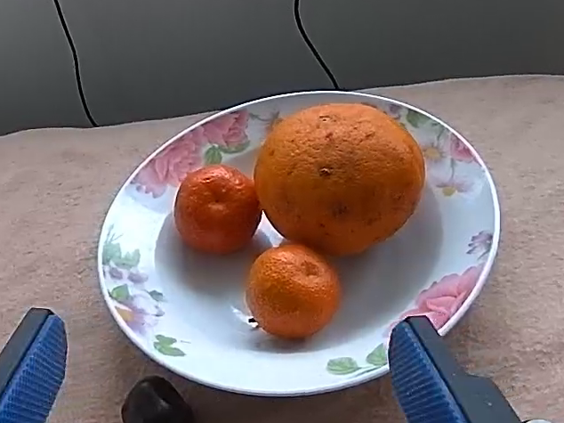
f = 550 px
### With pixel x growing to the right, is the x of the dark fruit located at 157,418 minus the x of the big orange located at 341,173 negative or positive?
Negative

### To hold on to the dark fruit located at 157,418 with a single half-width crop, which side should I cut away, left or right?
Right

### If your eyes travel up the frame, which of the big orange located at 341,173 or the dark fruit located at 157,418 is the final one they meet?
The big orange

